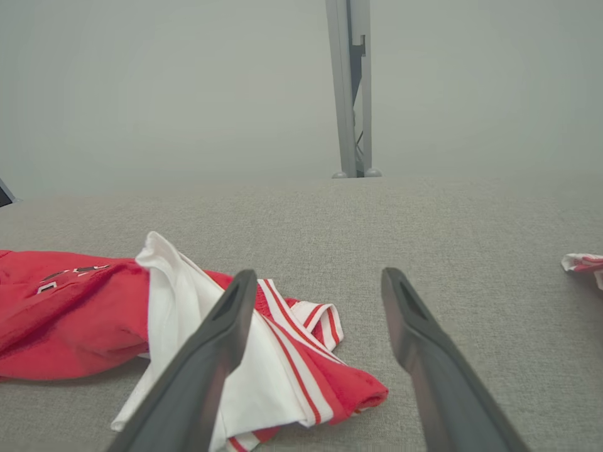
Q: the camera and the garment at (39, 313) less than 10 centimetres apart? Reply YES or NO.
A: NO.
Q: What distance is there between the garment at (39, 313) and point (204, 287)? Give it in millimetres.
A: They're about 136 millimetres apart.
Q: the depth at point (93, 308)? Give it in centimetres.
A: It's roughly 20.9 centimetres from the lens.
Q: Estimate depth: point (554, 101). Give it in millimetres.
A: It's about 567 millimetres away.
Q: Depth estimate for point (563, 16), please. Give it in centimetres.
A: 49.6 centimetres or so.
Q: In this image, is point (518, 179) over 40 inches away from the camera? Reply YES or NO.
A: NO.
